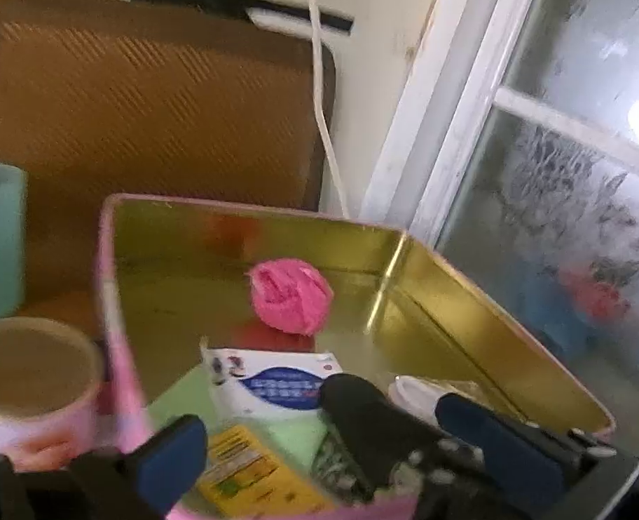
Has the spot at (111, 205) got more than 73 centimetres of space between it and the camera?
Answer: no
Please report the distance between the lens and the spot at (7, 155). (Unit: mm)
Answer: 348 millimetres
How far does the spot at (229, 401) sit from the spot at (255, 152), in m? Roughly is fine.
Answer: 0.26 metres
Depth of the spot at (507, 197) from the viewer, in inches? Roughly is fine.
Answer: 22 inches
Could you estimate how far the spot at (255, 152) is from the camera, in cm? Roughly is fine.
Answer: 48 centimetres
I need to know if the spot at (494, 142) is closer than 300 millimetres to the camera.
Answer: no
